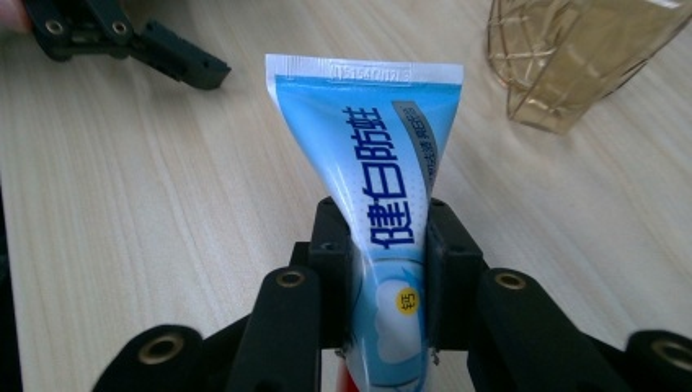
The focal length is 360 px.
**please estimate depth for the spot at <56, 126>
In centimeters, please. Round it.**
Roughly 20 cm

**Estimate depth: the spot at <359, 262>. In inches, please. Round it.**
Roughly 3 in

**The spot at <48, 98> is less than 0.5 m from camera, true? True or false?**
True

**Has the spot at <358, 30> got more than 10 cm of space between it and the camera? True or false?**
True

